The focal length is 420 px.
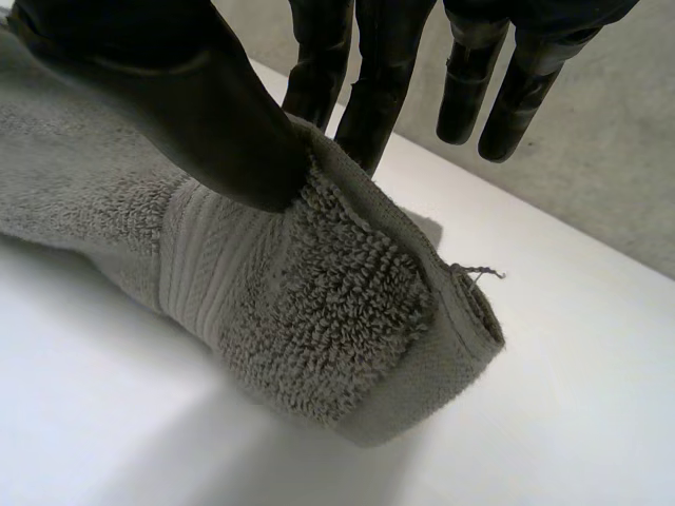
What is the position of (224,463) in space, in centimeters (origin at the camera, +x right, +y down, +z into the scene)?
(-5.9, 11.5, 22.1)

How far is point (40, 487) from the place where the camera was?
0.191 metres

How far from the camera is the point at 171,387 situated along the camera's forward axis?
24.3cm

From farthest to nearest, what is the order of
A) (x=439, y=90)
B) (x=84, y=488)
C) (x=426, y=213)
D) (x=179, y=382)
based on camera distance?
1. (x=439, y=90)
2. (x=426, y=213)
3. (x=179, y=382)
4. (x=84, y=488)

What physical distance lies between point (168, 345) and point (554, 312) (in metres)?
0.362

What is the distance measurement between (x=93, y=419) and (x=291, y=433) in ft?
0.352

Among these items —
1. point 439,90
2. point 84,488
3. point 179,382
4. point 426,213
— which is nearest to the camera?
point 84,488

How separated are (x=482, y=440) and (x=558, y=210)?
0.449 m

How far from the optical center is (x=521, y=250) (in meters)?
0.500

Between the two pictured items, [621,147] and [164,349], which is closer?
[164,349]

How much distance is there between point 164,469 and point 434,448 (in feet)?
0.532

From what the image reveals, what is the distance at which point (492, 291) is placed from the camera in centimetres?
41.3

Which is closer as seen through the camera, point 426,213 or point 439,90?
point 426,213

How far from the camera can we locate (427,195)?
540 mm

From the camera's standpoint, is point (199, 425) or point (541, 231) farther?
point (541, 231)

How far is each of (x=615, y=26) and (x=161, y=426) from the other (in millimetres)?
655

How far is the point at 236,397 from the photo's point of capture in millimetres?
249

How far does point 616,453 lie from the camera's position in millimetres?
307

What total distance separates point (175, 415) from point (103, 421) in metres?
0.036

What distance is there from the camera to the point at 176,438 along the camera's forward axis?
223mm

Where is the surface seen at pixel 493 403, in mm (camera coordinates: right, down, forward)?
(119, 115, 308)

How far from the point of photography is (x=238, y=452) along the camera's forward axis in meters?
0.227

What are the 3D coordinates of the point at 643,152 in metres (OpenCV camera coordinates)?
(0.409, -0.128, 0.542)
